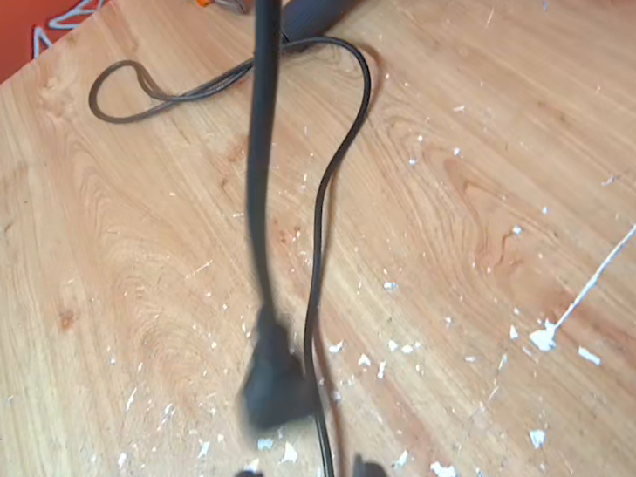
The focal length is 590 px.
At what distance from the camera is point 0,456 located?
384 millimetres

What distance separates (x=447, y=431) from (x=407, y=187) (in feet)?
0.451

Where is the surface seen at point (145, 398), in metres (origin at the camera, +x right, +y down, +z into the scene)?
(-0.105, 0.087, 0.365)

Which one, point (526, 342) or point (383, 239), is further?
point (383, 239)

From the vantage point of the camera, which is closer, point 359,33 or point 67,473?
point 67,473

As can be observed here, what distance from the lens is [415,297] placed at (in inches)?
13.00

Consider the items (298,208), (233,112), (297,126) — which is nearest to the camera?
(298,208)

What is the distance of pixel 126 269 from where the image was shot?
0.423 metres

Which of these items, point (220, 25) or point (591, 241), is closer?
point (591, 241)

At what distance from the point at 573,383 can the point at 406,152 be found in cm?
16.3

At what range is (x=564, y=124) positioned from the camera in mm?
347

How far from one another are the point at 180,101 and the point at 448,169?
9.64 inches

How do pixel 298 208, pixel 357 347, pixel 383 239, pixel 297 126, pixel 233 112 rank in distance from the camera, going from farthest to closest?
pixel 233 112 → pixel 297 126 → pixel 298 208 → pixel 383 239 → pixel 357 347

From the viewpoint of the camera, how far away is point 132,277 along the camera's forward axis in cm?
41.6

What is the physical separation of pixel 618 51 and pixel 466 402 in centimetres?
22.4

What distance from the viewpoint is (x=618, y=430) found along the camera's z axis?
0.874 ft

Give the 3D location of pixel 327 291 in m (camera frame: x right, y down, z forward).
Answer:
(0.005, 0.027, 0.352)

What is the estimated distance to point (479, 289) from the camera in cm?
31.9

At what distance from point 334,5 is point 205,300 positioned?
234 millimetres

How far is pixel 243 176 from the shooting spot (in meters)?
0.424

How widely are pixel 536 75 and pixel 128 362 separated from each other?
31.3 centimetres

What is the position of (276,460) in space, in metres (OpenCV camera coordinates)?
(-0.022, 0.104, 0.317)

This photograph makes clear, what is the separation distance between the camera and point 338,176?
0.391m
